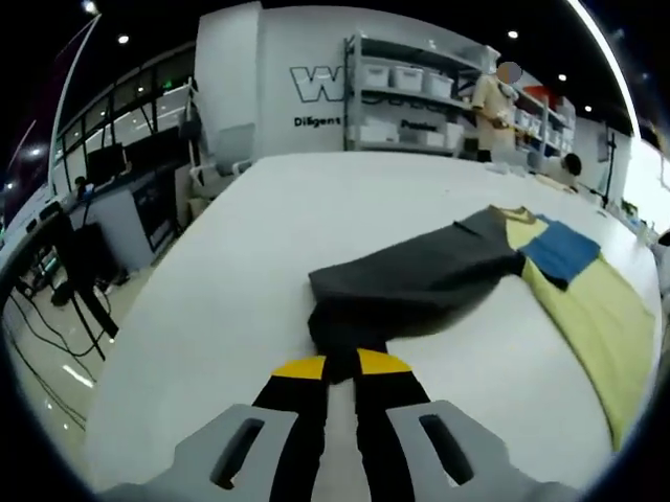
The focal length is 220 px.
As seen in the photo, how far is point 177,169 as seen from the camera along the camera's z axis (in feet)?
5.02

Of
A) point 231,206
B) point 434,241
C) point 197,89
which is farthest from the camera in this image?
point 197,89

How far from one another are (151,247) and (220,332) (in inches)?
74.51

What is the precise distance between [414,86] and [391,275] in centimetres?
222.9

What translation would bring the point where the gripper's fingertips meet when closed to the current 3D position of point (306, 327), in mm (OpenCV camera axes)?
(-21, 4, 25)

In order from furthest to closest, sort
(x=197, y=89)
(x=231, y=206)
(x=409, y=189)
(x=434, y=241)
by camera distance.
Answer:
(x=197, y=89)
(x=409, y=189)
(x=231, y=206)
(x=434, y=241)

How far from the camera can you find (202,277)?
0.631 feet

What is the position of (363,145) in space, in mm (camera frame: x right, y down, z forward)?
(217, -948, 1854)

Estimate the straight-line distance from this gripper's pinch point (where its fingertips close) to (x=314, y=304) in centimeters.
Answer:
4.8

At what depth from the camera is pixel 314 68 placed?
1.85m

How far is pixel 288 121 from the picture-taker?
2.13 metres

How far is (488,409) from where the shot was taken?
84 mm

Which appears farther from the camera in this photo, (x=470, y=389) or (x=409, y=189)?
(x=409, y=189)

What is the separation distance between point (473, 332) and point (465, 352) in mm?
22

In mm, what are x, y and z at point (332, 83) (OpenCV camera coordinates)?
(-84, -1877, 1980)

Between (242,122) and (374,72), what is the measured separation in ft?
4.44

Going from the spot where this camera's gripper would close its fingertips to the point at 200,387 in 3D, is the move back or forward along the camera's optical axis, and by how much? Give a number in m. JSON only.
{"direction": "back", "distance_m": 0.025}

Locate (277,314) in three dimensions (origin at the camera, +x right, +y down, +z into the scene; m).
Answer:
(-0.047, 0.048, 0.159)

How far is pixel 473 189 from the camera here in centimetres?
46.3

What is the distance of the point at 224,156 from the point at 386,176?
5.961ft

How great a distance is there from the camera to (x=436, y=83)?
5.143 ft

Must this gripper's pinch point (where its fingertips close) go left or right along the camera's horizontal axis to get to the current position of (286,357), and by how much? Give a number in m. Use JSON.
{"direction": "left", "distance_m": 0.032}

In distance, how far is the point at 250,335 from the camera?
0.14 meters

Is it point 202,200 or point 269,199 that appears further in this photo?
point 202,200

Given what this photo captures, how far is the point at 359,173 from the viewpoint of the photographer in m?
0.54

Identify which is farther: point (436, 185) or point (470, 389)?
point (436, 185)

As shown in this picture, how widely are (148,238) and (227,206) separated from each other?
64.40 inches
